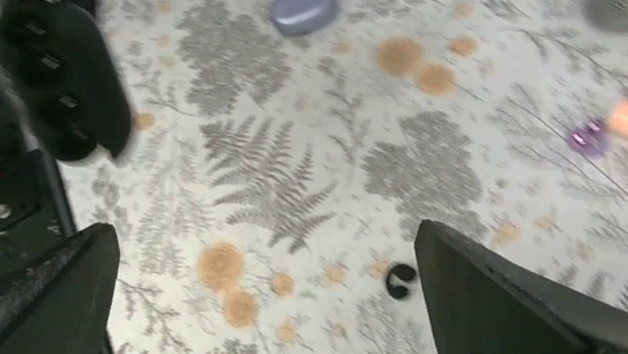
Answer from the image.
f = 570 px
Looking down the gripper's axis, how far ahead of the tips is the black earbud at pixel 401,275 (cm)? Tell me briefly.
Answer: Something like 12.5 cm.
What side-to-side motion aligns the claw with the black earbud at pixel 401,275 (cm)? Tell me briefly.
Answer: Estimate: 9.8 cm to the right.
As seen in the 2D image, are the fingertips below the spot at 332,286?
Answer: No.
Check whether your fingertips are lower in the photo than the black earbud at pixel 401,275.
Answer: No.
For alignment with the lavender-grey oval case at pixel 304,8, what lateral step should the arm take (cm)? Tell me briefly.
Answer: 3.2 cm to the right.
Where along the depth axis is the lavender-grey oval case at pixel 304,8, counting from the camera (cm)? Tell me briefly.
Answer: Looks like 52.5 cm.
